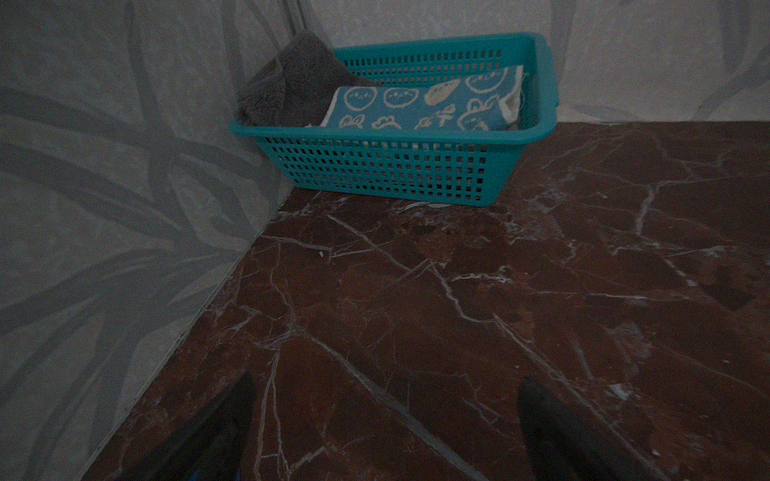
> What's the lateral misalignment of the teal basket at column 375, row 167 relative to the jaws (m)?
left 0.005
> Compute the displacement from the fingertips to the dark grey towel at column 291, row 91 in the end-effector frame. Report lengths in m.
left 0.122, up 0.091, forward 0.360
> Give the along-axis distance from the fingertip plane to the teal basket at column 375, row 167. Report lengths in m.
0.248
